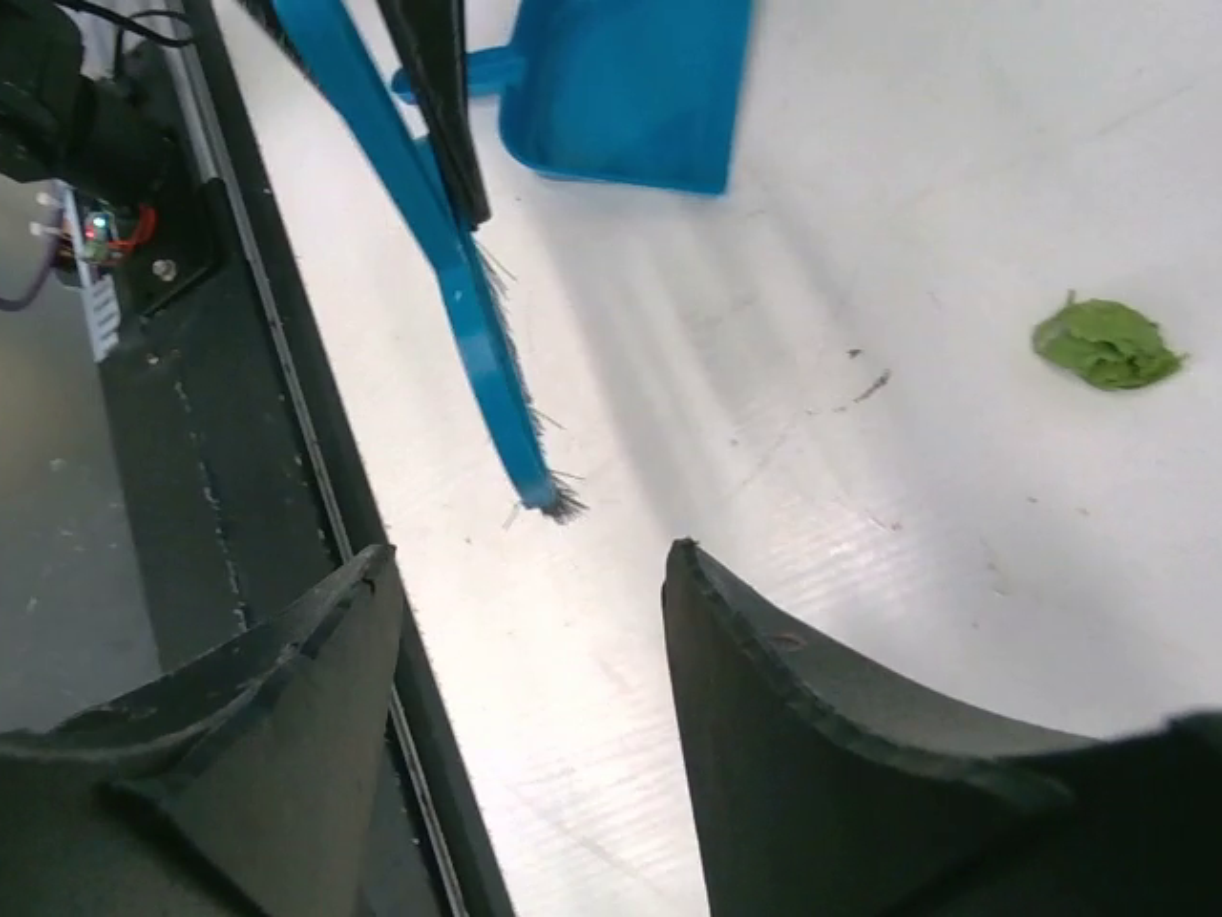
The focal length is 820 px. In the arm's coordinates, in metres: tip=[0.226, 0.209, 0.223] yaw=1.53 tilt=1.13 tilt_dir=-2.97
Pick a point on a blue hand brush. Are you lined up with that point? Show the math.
Blue hand brush: pixel (331, 39)
Spot straight below the gripper: (735, 594)
Offset right in the picture ~ -0.042 m
Offset up in the picture ~ 0.114 m
Picture right, in the arm's axes = (cos(yaw), sin(yaw)) = (cos(1.53), sin(1.53)) = (0.041, 0.999)
Picture up, in the arm's axes = (-sin(yaw), cos(yaw)) = (-0.999, 0.041)
Move = offset right * picture right + offset up * picture up = -0.042 * (0.041, 0.999) + 0.114 * (-0.999, 0.041) = (-0.116, -0.037) m
New position = tip + move = (0.226, 0.209) + (-0.116, -0.037) = (0.110, 0.172) m
Distance to move = sqrt((-0.116)**2 + (-0.037)**2) = 0.122 m
Lined up (within 0.02 m)? 0.122 >= 0.02, so no
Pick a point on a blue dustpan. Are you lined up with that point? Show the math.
Blue dustpan: pixel (617, 71)
Spot straight below the gripper: (735, 594)
Offset right in the picture ~ -0.043 m
Offset up in the picture ~ 0.253 m
Picture right, in the arm's axes = (cos(yaw), sin(yaw)) = (cos(1.53), sin(1.53)) = (0.041, 0.999)
Picture up, in the arm's axes = (-sin(yaw), cos(yaw)) = (-0.999, 0.041)
Move = offset right * picture right + offset up * picture up = -0.043 * (0.041, 0.999) + 0.253 * (-0.999, 0.041) = (-0.255, -0.033) m
New position = tip + move = (0.226, 0.209) + (-0.255, -0.033) = (-0.029, 0.176) m
Distance to move = sqrt((-0.255)**2 + (-0.033)**2) = 0.257 m
Lined up (within 0.02 m)? 0.257 >= 0.02, so no
